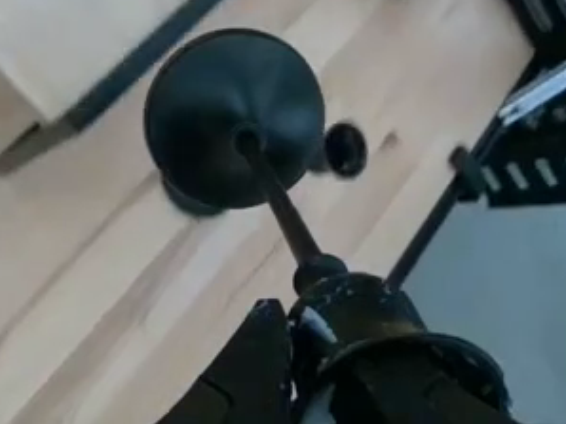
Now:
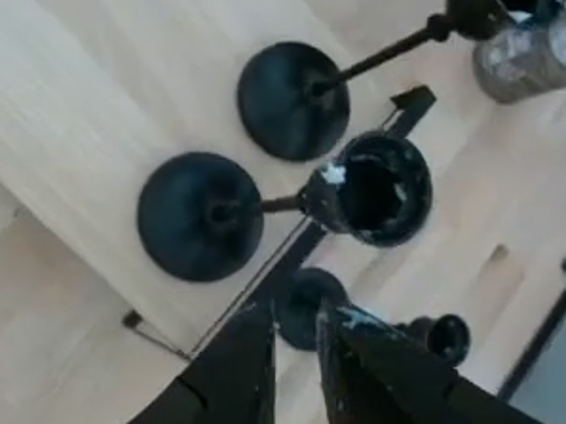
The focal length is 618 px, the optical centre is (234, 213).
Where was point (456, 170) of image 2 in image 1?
[351, 49]
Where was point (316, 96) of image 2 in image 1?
out of view
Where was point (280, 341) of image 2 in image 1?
[170, 204]
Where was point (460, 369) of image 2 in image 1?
[353, 251]
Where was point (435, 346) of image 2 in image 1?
[334, 160]
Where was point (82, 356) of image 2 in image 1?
out of view
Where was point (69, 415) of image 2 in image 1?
out of view
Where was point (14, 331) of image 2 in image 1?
out of view
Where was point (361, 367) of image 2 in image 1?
on the gripper
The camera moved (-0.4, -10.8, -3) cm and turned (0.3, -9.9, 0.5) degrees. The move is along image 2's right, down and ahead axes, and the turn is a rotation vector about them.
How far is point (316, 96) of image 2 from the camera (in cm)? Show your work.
In image 1: out of view, so can't triangulate
Estimated depth ≈ 33.0 cm
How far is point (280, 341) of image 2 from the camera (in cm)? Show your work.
In image 1: (170, 204)
Lens distortion: small
Corrected for the turn = (170, 204) rotated by (-0.3, 9.9, -0.5) degrees = (277, 207)
Shift in y = 207 − 341 = -134 px
Pixels from centre = 207 − 213 = -6 px
Depth = (focal length × move down − pixels from centre × move ahead) ÷ shift = (618 × (-10.8) − (-6) × (-3)) ÷ (-134) = (-6674.4 − 18) ÷ (-134) = -6692.4 ÷ (-134) = 49.9 cm
